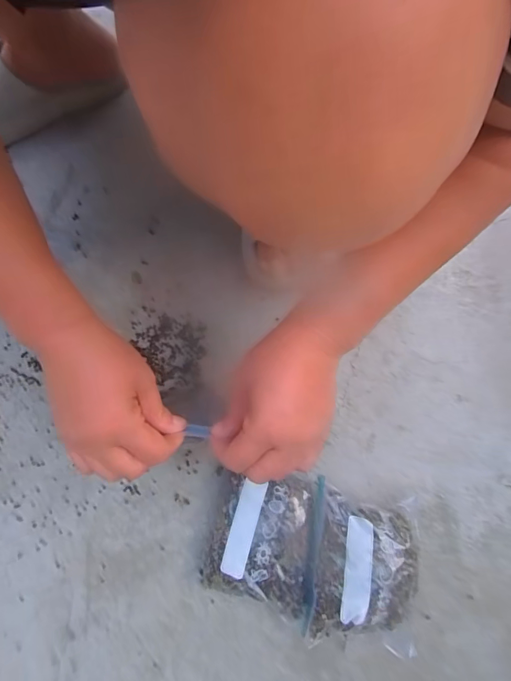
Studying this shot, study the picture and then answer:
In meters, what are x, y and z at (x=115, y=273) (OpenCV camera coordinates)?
(-0.184, -0.088, 0.522)

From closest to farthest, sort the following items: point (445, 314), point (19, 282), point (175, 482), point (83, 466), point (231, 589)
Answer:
point (19, 282) < point (83, 466) < point (231, 589) < point (175, 482) < point (445, 314)

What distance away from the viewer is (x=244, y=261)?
503 millimetres

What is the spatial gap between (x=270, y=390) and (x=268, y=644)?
307 mm

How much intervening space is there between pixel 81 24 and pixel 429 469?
71.6 cm

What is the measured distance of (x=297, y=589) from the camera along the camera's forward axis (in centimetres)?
40.3

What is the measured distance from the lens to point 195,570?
1.422 feet

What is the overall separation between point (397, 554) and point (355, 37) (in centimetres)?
40.6

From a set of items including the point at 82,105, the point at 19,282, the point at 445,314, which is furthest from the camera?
the point at 82,105

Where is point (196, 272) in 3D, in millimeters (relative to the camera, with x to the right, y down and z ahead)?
(-75, -87, 507)

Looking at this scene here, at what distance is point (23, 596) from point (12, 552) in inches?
1.85

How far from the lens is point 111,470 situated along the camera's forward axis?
322mm

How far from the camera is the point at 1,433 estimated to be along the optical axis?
1.552 feet

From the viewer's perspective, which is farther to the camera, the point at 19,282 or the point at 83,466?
the point at 83,466

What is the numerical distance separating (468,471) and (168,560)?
0.36 metres

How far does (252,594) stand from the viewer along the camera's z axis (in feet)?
1.30

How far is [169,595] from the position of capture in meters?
0.43

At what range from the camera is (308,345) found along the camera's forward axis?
0.979ft

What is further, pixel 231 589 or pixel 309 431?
pixel 231 589

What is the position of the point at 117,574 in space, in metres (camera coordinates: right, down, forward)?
(-0.151, 0.254, 0.432)

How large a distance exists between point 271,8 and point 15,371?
0.50m

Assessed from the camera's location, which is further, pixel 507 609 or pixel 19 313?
pixel 507 609

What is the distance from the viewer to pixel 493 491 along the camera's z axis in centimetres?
46.0
